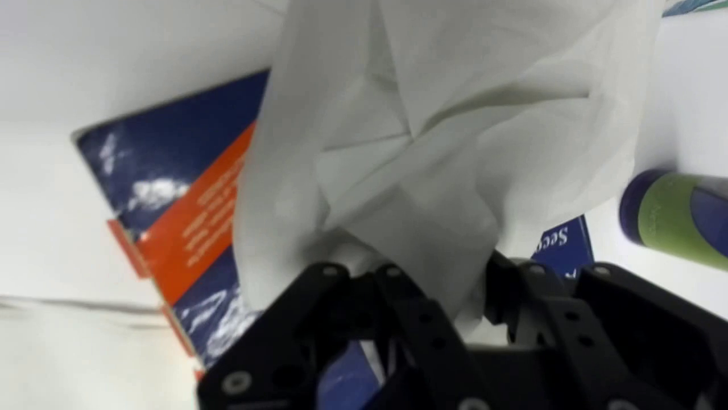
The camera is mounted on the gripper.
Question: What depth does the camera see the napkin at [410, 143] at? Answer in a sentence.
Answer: The napkin at [410, 143] lies at roughly 0.154 m from the camera.

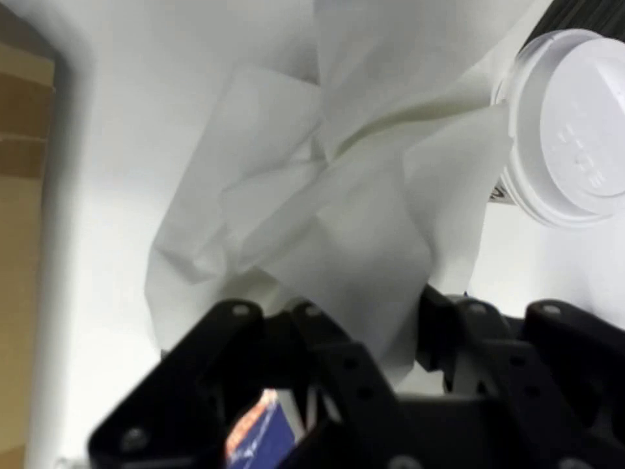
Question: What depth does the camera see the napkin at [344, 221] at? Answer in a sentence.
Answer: The napkin at [344, 221] lies at roughly 0.153 m from the camera.

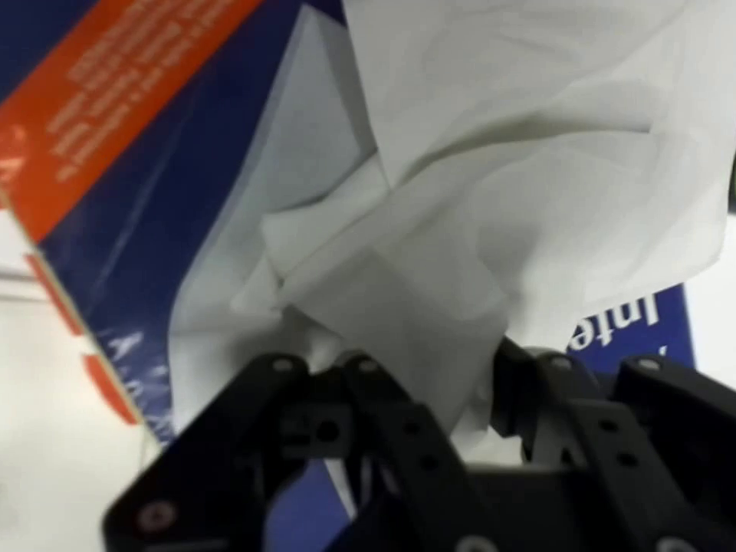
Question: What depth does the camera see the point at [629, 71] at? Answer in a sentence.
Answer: The point at [629, 71] lies at roughly 0.166 m from the camera.

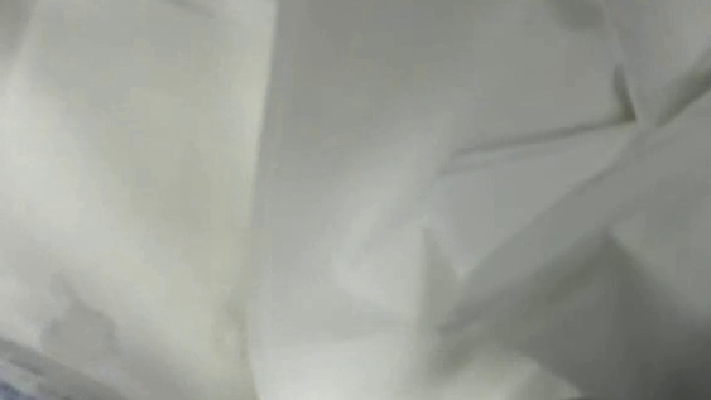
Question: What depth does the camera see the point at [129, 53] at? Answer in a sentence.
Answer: The point at [129, 53] lies at roughly 0.207 m from the camera.

